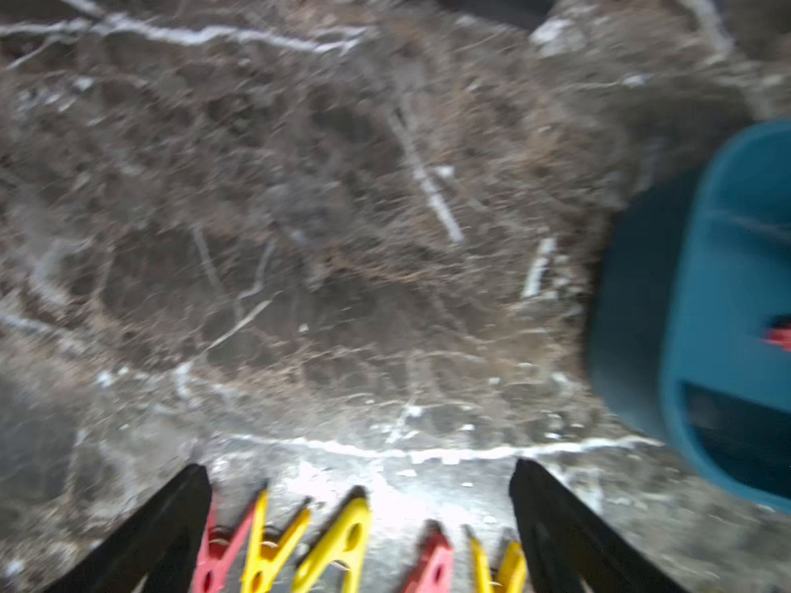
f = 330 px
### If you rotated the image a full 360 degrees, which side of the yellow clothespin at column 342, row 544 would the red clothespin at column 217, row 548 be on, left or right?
Left

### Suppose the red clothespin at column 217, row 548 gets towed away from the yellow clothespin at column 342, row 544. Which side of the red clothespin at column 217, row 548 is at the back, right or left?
Right

